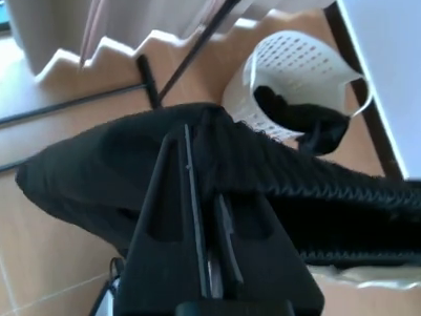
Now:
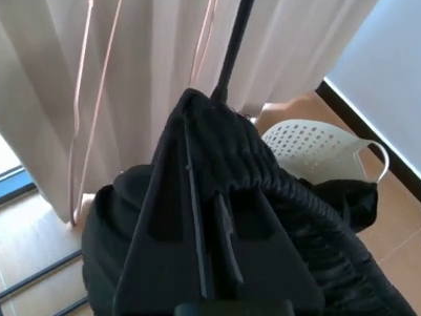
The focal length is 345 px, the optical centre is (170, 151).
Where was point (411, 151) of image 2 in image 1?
[387, 97]
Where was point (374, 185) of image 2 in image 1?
[348, 118]
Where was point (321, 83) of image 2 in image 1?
[332, 3]
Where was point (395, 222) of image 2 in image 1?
[346, 157]
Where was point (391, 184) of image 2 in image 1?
[356, 122]
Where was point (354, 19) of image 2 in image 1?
out of view
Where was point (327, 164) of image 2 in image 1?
[310, 87]
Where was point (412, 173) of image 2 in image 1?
[378, 118]
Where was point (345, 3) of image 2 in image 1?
out of view
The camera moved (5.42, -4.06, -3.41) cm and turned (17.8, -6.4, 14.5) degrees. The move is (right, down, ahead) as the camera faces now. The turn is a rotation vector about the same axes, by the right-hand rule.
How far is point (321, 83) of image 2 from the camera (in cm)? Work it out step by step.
Match in image 1: (332, 3)
Lens distortion: small
Corrected for the turn = (332, 3) rotated by (-17.8, 6.4, -14.5) degrees = (335, 75)
Disparity in x = 335 - 321 = 14 px
Pixels from centre = 335 - 170 = 165 px
Depth = (focal length * move right - pixels from centre * move ahead) / disparity = (345 * 5.42 - 165 * (-3.41)) / 14 = (1869.9 - (-562.65)) / 14 = 2432.55 / 14 = 173.8 cm
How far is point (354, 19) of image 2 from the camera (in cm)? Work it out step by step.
Match in image 1: out of view, so can't triangulate
Estimated depth: about 133.3 cm
